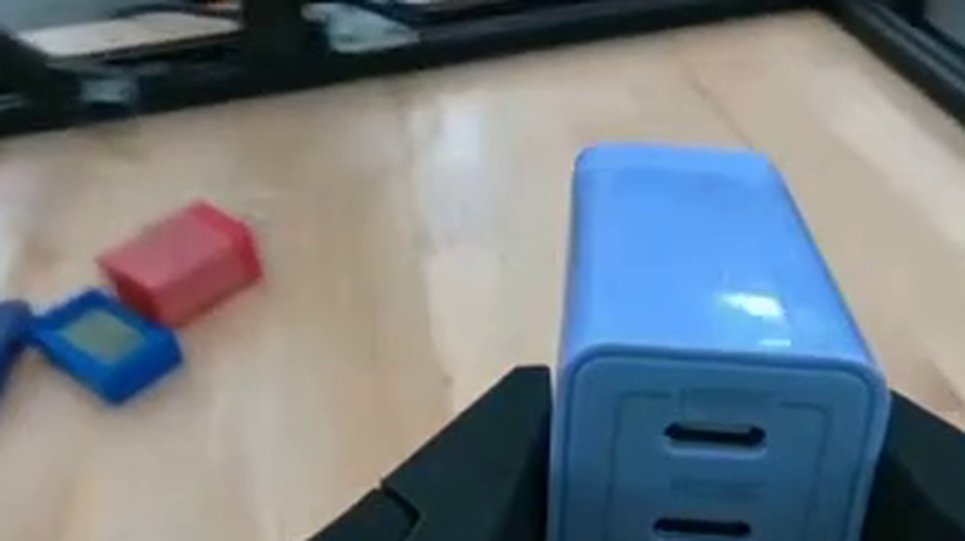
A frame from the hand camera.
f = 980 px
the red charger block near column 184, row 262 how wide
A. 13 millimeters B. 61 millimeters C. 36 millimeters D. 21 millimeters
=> B.
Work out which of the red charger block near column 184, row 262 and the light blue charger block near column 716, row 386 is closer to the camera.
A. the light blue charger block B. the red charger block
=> A.
